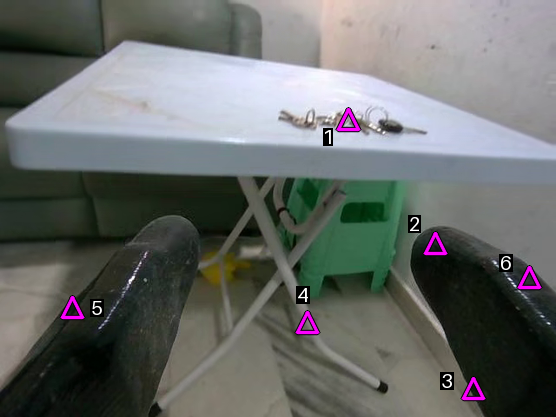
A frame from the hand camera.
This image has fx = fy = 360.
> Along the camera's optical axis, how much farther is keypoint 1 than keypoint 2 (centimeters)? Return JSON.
{"value_cm": 45.1}
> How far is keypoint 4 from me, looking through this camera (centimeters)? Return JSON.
{"value_cm": 84.5}
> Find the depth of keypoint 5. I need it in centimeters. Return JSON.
{"value_cm": 6.2}
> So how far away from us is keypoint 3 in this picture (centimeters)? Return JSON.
{"value_cm": 7.6}
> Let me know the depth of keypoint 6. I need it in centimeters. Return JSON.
{"value_cm": 6.9}
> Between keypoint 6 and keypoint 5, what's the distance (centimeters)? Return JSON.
{"value_cm": 8.6}
